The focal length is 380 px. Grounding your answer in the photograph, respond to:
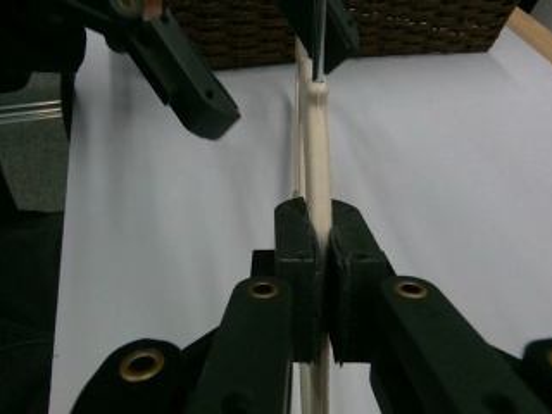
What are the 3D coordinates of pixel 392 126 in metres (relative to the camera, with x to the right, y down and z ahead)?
(0.102, -0.071, 0.328)

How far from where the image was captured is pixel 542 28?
0.490 m

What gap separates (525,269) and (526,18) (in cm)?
43.1

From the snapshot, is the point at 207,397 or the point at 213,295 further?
the point at 213,295

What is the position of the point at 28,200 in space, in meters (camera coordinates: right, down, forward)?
(-0.730, -0.018, 1.107)

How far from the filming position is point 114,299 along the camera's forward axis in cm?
21.8

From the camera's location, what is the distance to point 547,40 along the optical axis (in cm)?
47.2

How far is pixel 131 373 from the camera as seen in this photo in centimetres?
5.5

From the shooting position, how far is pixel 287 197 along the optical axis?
27.2 cm

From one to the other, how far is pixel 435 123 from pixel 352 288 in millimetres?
302

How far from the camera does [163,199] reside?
265mm

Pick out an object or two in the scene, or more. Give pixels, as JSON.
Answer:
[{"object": "hanger", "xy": [314, 130]}]

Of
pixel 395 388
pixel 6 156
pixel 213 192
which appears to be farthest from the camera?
pixel 6 156

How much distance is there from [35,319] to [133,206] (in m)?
0.160

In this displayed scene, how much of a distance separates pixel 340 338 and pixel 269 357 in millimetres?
32

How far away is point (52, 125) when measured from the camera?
1.300 meters

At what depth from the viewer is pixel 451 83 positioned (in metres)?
0.375

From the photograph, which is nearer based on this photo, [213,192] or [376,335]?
[376,335]
